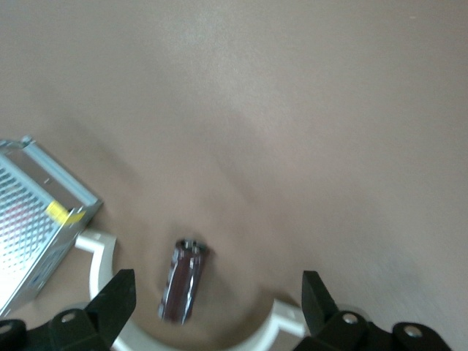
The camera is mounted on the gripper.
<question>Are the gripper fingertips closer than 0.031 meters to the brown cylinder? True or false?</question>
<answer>False.</answer>
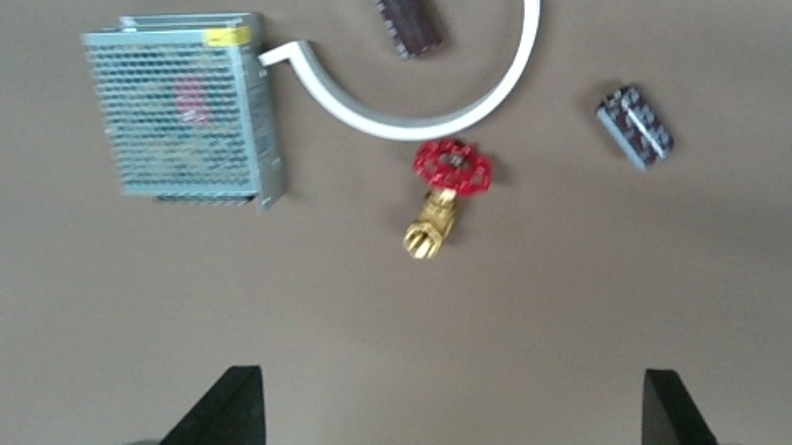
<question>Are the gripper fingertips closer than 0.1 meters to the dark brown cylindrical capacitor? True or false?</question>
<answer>False.</answer>
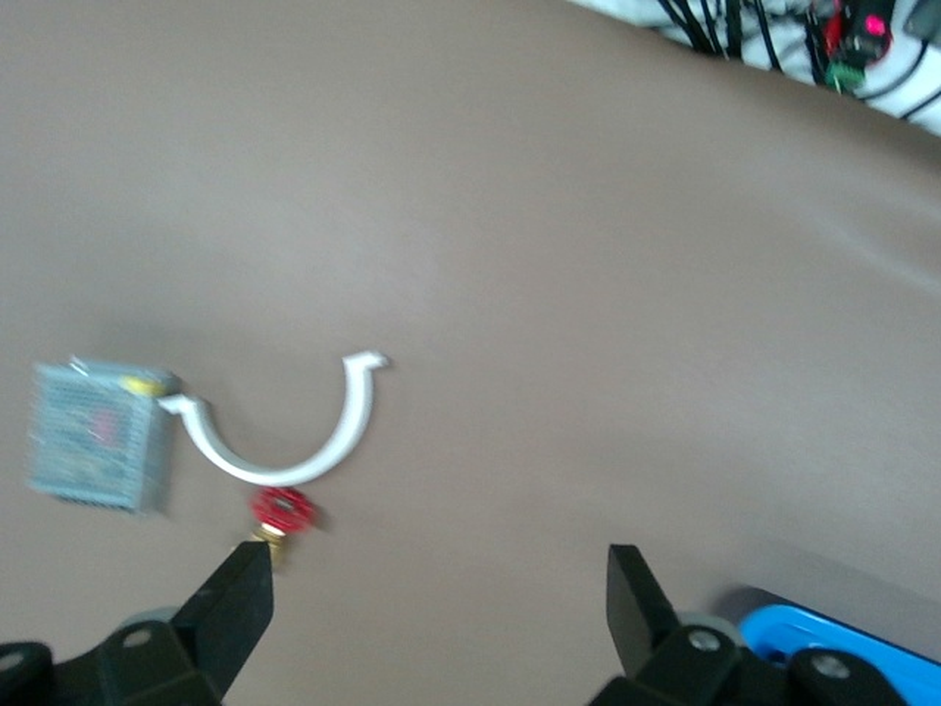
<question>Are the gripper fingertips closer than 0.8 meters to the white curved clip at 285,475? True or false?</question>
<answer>True.</answer>
